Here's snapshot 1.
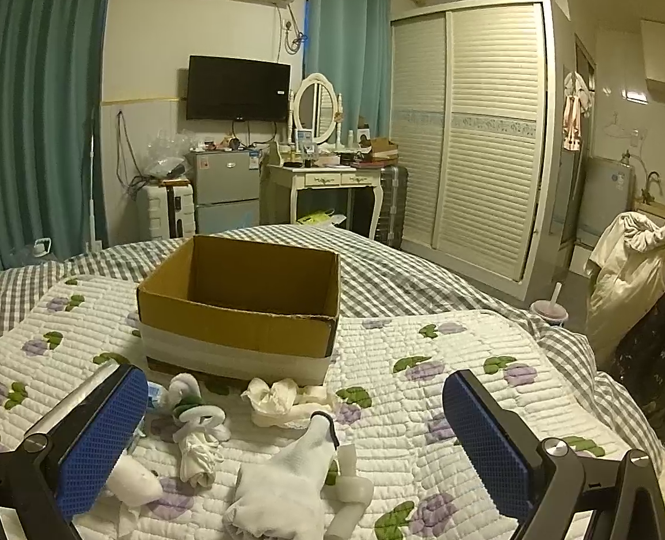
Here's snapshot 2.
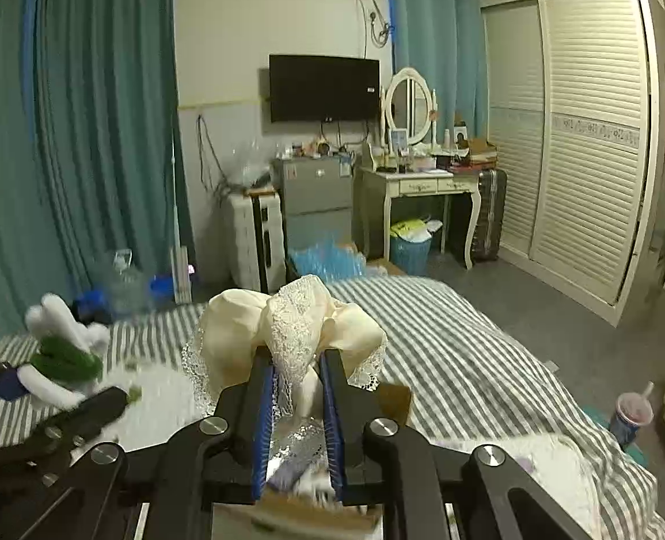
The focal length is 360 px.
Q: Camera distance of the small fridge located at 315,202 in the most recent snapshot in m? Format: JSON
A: {"answer_m": 1.92}
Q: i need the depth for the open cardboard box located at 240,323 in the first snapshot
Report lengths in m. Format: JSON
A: {"answer_m": 0.34}
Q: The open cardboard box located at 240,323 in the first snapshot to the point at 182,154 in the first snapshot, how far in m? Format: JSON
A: {"answer_m": 1.83}
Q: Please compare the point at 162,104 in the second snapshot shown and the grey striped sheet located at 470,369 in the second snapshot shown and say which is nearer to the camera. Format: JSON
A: {"answer": "grey striped sheet located at 470,369 in the second snapshot shown"}
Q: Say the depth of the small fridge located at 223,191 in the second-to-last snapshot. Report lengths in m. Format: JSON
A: {"answer_m": 1.91}
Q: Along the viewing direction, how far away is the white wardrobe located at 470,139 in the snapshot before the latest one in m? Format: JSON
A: {"answer_m": 2.24}
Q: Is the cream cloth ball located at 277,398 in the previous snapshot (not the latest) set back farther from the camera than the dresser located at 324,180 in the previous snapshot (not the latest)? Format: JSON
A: {"answer": false}
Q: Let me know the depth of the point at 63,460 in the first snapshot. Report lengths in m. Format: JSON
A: {"answer_m": 0.05}
